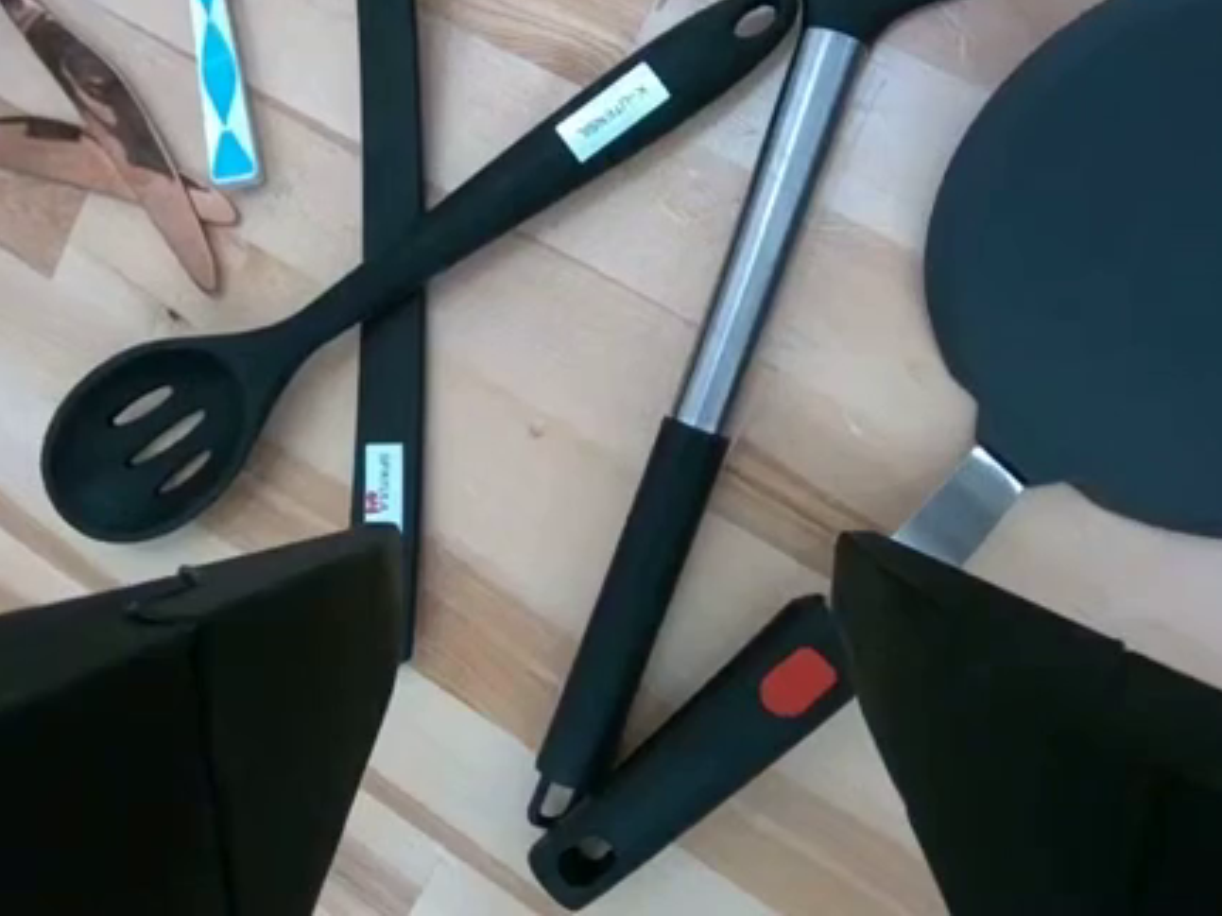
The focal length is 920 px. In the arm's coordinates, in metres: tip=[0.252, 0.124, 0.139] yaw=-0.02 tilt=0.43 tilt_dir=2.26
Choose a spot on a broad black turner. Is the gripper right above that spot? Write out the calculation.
Broad black turner: at (1189, 265)
Going straight down, the gripper lands at: (740, 458)
Error right in the picture ≈ 0.104 m
Error up in the picture ≈ 0.049 m
Picture right, in the arm's axes = (cos(yaw), sin(yaw)) = (cos(-0.02), sin(-0.02)) = (1.000, -0.020)
Picture up, in the arm's axes = (-sin(yaw), cos(yaw)) = (0.020, 1.000)
Move = error right × picture right + error up × picture up = 0.104 × (1.000, -0.020) + 0.049 × (0.020, 1.000) = (0.105, 0.047) m
Goal = tip + move = (0.252, 0.124) + (0.105, 0.047) = (0.357, 0.171) m
Length of the move = √(0.105² + 0.047²) = 0.115 m
Lined up (within 0.02 m)? 0.115 ≥ 0.02, so no
